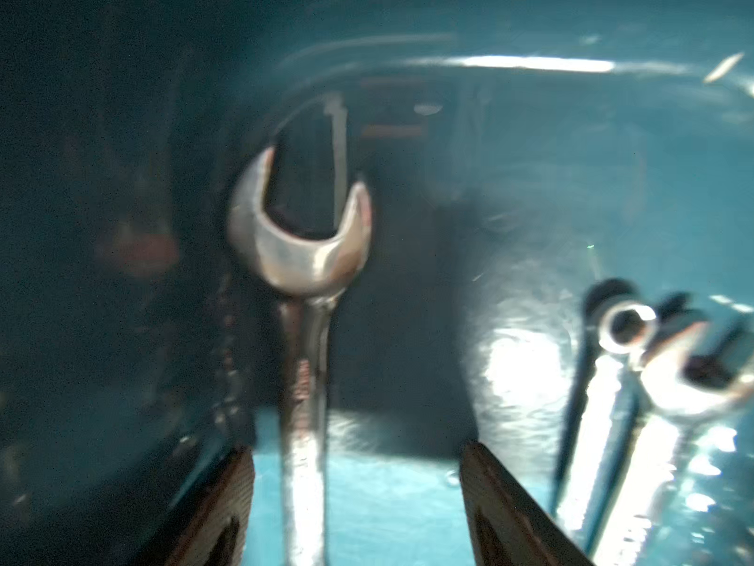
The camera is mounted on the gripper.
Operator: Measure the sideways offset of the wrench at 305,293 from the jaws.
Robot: Left 0.5 in.
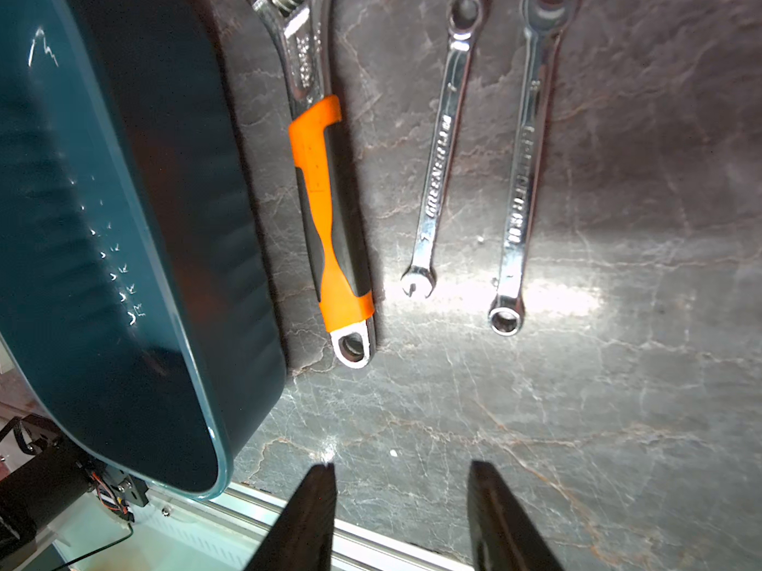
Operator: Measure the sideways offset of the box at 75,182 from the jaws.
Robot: Left 8.1 in.
